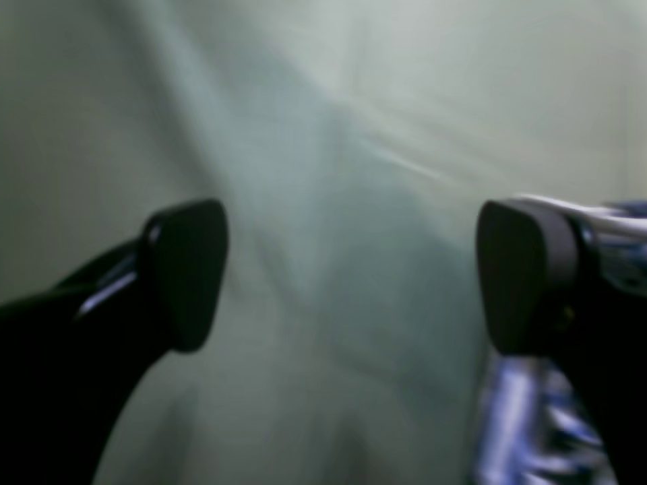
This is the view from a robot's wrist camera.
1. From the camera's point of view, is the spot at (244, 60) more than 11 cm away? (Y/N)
Y
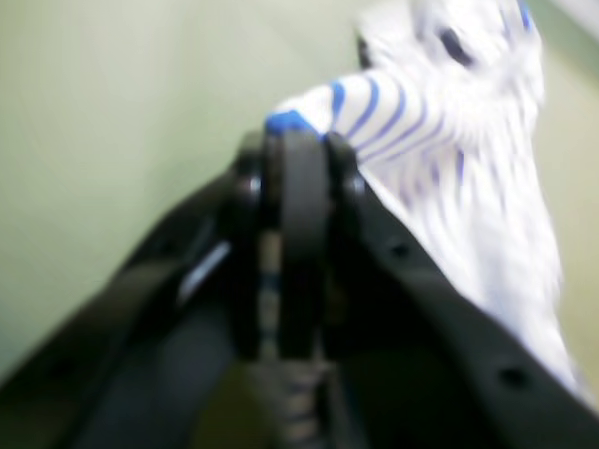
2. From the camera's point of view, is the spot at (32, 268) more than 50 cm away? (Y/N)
N
